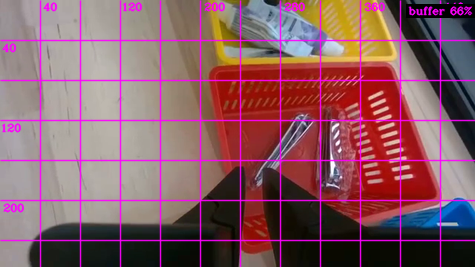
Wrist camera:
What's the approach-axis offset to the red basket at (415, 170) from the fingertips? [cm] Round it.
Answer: 6 centimetres
